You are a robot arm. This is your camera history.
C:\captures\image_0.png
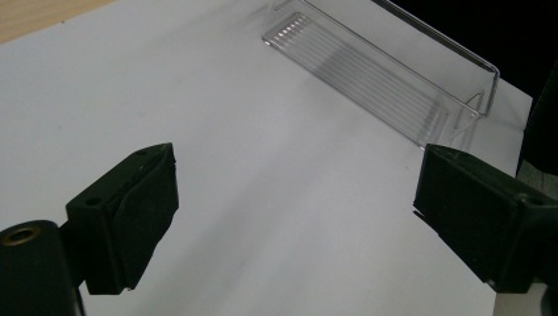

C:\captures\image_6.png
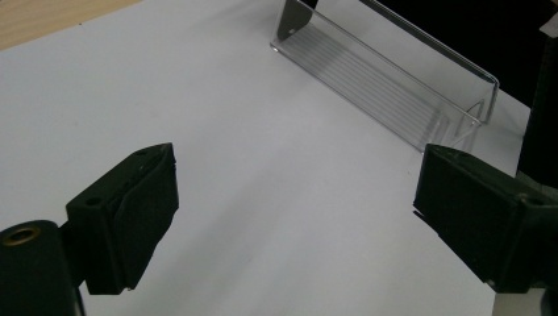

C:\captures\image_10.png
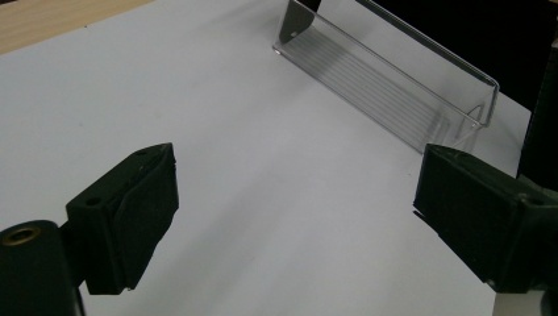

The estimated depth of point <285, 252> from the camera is 24.0cm.
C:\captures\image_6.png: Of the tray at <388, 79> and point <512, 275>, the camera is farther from the tray at <388, 79>.
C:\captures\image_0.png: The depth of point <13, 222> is 19.6cm.
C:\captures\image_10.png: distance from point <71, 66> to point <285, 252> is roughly 27.3cm
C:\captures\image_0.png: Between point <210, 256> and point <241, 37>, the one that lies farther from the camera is point <241, 37>.
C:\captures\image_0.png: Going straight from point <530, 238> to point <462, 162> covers 2.5cm.
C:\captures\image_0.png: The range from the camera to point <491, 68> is 32.1cm.
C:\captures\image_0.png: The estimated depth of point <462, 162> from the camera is 8.0cm.
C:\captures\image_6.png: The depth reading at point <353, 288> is 23.6cm.
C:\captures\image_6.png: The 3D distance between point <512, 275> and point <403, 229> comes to 22.6cm.
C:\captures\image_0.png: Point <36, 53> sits 26.9cm from the camera.
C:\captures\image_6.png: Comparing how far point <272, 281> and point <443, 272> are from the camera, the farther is point <443, 272>.
